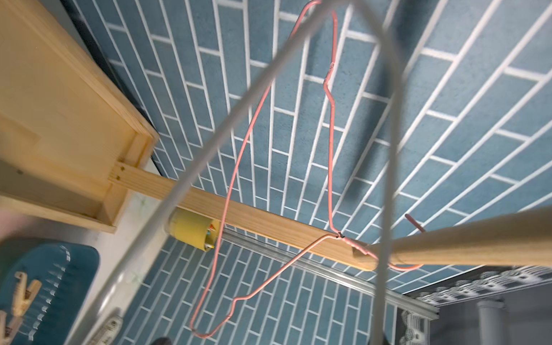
Which is farther out, pixel (258,298) or pixel (146,193)?
Answer:
Pixel (258,298).
what depth is pixel (413,299) at
Answer:
790 mm.
What is the depth value of pixel (314,333)?
Answer:
732 mm.
Give me the range from the camera to pixel (202,252).
Answer:
852 mm.
Would you say pixel (6,337) or pixel (227,280) is farther from the camera?
Answer:
Pixel (227,280).
